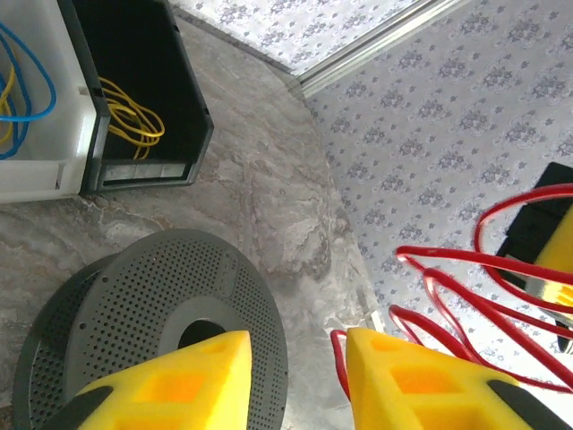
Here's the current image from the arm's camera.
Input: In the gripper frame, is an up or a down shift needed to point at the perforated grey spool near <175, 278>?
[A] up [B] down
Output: B
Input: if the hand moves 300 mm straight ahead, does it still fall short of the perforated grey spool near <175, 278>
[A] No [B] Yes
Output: A
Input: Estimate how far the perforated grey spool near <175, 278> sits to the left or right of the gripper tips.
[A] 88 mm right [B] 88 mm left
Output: B
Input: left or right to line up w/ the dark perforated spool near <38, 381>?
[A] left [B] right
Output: A
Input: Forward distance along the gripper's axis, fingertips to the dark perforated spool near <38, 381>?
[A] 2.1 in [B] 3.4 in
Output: B
